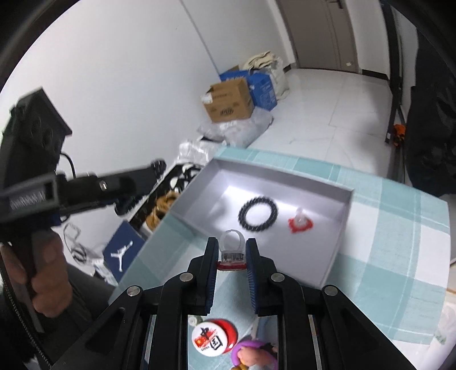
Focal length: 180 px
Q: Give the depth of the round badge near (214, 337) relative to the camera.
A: 137mm.
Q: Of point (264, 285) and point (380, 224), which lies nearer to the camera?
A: Point (264, 285).
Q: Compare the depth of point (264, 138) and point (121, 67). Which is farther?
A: Point (264, 138).
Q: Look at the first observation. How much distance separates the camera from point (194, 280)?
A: 76mm.
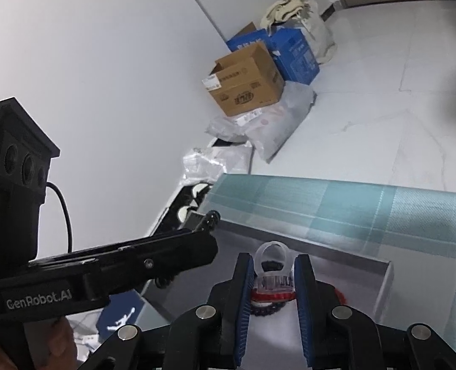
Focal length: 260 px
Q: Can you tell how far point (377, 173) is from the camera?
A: 681mm.
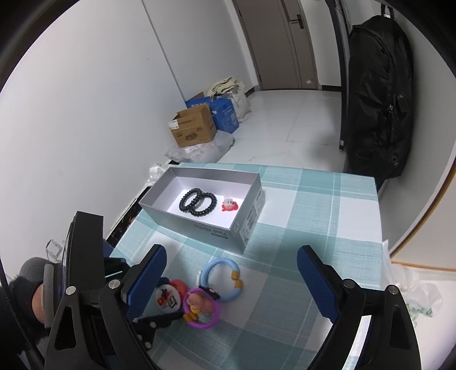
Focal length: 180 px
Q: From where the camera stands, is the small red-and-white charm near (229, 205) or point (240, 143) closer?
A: The small red-and-white charm near (229, 205).
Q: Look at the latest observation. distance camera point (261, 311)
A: 166mm.
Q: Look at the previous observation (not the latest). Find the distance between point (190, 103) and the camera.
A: 1083mm.
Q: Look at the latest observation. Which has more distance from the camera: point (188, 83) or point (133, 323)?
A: Point (188, 83).
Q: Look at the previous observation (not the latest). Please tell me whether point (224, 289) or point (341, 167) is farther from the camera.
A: Point (341, 167).
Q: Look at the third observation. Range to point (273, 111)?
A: 1533mm.
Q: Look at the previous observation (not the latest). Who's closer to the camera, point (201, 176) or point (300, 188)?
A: Point (300, 188).
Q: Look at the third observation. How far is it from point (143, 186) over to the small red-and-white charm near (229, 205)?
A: 984mm.
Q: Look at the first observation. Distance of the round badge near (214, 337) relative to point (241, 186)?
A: 198mm.
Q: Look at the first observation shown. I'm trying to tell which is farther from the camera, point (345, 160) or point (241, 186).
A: Point (345, 160).
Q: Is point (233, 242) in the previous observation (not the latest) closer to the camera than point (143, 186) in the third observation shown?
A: Yep.
